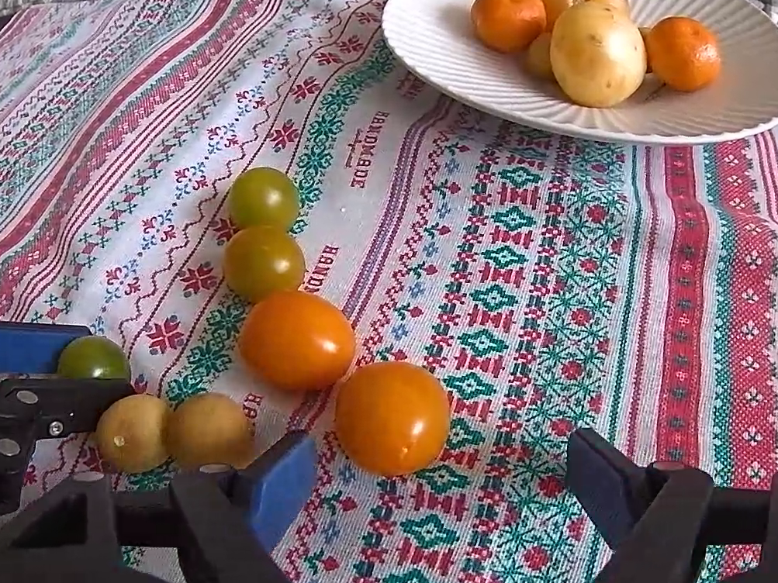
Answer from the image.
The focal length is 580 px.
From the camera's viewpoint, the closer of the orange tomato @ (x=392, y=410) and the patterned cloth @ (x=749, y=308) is the orange tomato.
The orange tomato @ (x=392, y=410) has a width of 3 centimetres.
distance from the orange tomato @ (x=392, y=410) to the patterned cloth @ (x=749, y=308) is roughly 13 centimetres
